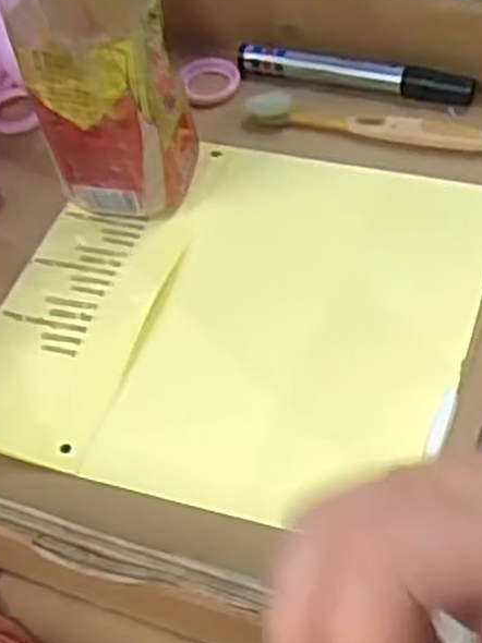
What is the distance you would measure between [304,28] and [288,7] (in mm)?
16

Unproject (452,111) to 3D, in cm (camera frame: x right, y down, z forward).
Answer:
(11.5, -11.2, 48.3)

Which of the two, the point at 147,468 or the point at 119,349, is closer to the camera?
the point at 147,468

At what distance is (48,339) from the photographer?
0.42 meters

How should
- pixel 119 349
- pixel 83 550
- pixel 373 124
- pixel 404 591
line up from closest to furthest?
pixel 404 591, pixel 83 550, pixel 119 349, pixel 373 124

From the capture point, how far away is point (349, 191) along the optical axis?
460mm

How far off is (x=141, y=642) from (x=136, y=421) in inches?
3.88

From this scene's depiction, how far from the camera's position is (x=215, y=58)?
0.53m

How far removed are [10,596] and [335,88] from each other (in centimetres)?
32.4

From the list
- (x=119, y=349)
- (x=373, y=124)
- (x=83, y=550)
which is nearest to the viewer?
(x=83, y=550)

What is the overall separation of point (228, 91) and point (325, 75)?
5.5cm

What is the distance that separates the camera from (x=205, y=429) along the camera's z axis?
0.38 m

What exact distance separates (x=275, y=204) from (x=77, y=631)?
23.2 centimetres

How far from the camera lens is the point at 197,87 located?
1.719ft

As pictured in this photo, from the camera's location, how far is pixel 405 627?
16.5 cm

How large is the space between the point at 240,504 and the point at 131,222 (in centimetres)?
17.0

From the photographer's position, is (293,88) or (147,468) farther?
(293,88)

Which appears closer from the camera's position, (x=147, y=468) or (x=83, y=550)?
(x=83, y=550)

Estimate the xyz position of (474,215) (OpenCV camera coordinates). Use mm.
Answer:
(119, -53, 441)

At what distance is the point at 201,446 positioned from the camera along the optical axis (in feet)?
1.22

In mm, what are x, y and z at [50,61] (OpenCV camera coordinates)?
(-80, -109, 396)

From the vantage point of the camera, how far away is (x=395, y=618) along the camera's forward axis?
0.542ft

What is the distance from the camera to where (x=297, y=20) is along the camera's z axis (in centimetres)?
51.4
